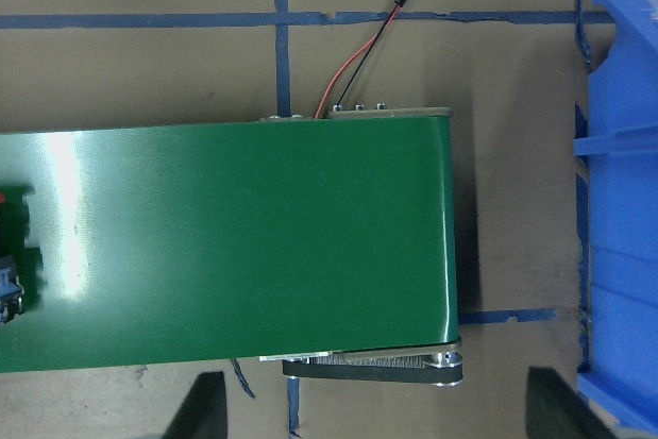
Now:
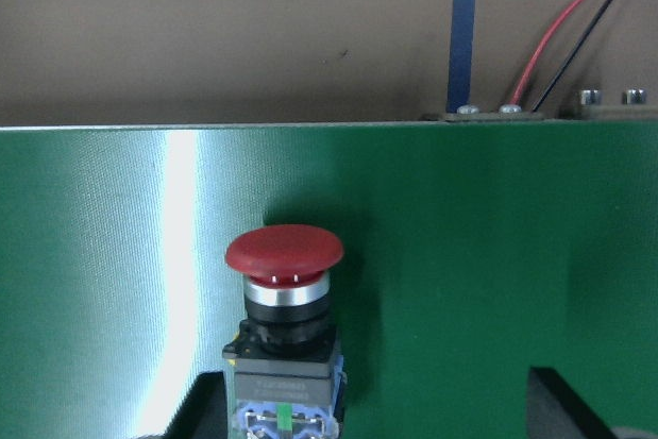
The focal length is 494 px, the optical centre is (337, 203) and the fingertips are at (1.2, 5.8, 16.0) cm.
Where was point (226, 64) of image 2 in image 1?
[135, 101]
